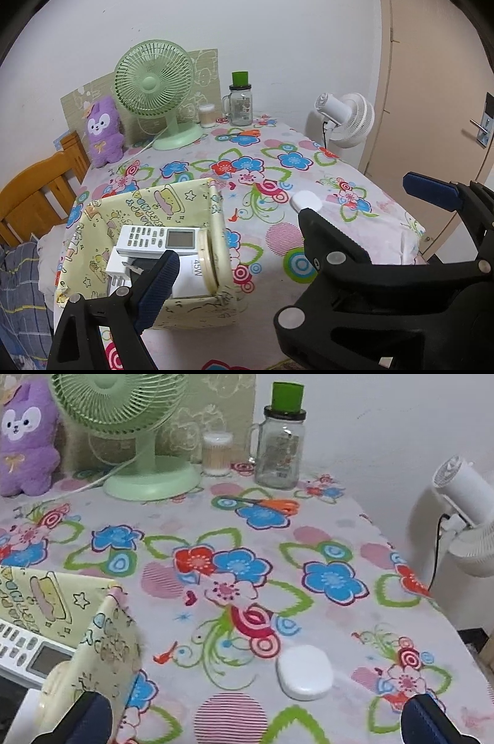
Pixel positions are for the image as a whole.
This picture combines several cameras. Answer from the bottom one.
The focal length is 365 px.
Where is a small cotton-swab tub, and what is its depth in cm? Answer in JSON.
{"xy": [217, 454], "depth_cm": 62.6}
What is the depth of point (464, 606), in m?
1.171
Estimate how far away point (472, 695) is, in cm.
30.4
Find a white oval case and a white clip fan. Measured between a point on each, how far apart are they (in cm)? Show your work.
White oval case: at (305, 672), depth ~ 29.7 cm
White clip fan: at (489, 521), depth ~ 66.7 cm
Gap in the image plane ~ 52.3 cm
Depth gap = 66.7 - 29.7 = 37.0 cm
Straight-line distance = sqrt(gap in the image plane**2 + depth gap**2) = sqrt(52.3**2 + 37.0**2) = 64.1 cm
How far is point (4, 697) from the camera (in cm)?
23.1
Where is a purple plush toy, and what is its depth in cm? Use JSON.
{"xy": [25, 439], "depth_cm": 50.2}
